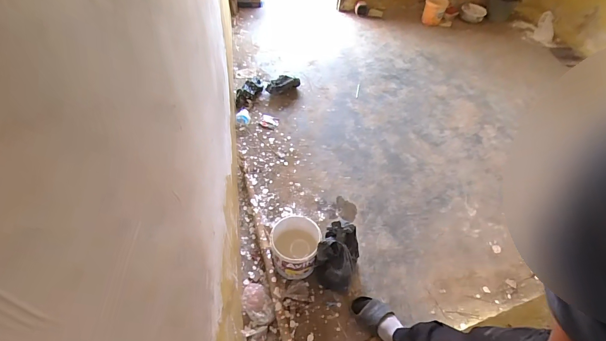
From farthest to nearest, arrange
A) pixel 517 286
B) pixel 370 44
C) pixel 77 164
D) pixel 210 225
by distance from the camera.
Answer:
pixel 370 44, pixel 517 286, pixel 210 225, pixel 77 164

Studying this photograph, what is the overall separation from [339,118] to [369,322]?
1047 millimetres

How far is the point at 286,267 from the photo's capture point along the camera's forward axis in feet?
3.807

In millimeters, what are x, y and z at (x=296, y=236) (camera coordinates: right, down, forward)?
(-23, 248, 1215)

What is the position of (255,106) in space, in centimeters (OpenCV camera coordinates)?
(-25.5, -34.4, 174.0)

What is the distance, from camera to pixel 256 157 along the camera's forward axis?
1571 millimetres

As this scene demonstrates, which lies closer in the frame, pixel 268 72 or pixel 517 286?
pixel 517 286

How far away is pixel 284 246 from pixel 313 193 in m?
0.364

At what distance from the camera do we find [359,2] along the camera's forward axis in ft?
8.356

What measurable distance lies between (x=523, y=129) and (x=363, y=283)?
1.341 meters

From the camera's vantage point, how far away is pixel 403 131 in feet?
5.818

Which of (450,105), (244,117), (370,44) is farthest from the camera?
(370,44)

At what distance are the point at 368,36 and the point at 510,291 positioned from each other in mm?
1803

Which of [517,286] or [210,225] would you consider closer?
[210,225]

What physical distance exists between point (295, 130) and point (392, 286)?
2.923 ft

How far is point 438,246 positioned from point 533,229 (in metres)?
0.449

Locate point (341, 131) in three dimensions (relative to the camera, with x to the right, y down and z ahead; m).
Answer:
(0.205, -0.207, 1.727)

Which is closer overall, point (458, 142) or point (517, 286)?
point (517, 286)

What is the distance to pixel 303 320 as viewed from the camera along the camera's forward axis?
1.163 meters

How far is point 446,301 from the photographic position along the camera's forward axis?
48.21 inches

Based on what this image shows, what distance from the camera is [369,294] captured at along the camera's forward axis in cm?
121.0

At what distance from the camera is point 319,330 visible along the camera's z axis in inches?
45.15

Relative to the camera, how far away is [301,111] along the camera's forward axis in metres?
1.782
